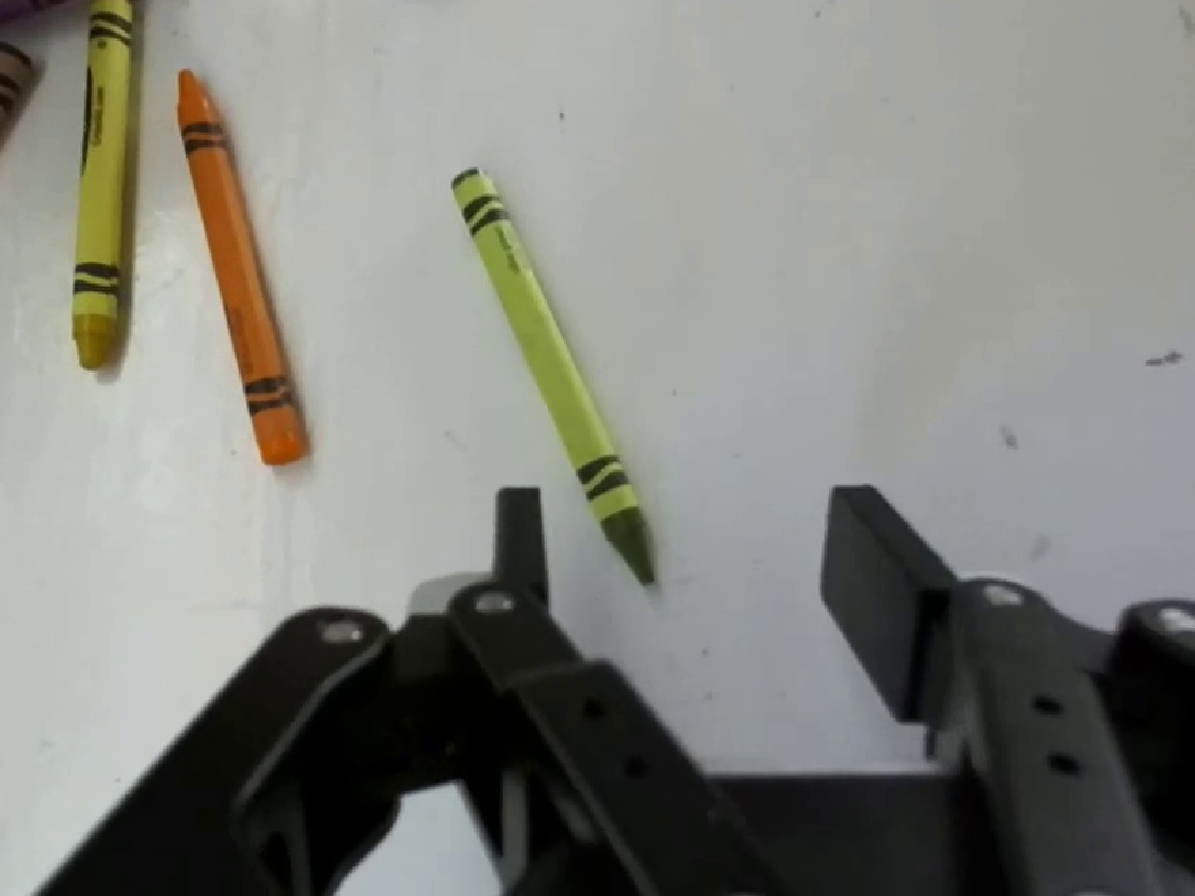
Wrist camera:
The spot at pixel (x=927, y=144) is zero centimetres above the table.
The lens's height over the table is nineteen centimetres.
